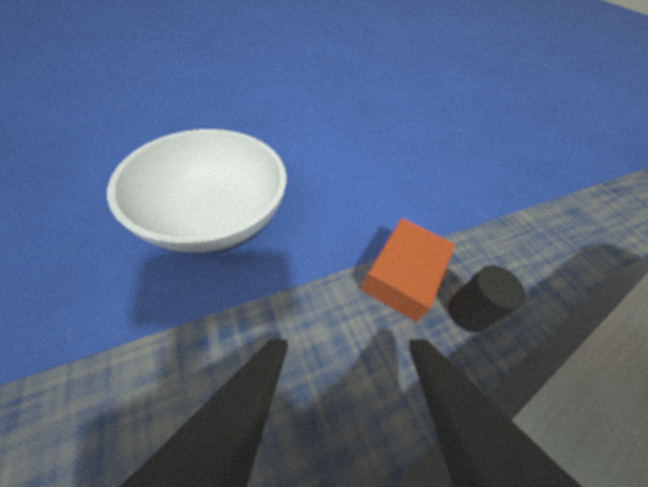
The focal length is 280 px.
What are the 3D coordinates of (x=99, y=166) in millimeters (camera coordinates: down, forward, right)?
(-49, 185, -144)

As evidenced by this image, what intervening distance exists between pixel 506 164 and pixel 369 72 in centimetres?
17.9

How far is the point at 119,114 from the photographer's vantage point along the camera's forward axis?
0.721ft

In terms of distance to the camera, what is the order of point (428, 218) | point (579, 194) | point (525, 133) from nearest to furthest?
point (428, 218), point (579, 194), point (525, 133)

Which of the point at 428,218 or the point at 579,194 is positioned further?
the point at 579,194

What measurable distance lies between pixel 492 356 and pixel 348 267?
83 mm

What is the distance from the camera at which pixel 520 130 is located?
0.875 feet

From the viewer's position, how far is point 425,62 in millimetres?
342

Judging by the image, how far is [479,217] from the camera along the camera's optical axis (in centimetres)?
19.1

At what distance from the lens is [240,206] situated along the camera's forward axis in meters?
0.17

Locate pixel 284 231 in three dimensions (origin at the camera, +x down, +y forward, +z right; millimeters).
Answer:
(-7, 168, -23)

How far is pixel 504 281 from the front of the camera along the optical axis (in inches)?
4.78

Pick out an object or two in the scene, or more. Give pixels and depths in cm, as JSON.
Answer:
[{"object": "cap", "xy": [487, 299], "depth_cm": 11.7}, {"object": "block", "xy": [409, 269], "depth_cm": 13.4}, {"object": "bowl", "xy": [197, 190], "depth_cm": 17.6}]

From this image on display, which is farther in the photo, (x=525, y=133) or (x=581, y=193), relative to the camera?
(x=525, y=133)

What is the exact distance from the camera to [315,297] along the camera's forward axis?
0.468 feet

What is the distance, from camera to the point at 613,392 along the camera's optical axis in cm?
12.5

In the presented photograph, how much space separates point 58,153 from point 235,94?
0.14 meters

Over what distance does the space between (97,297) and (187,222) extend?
5.3cm
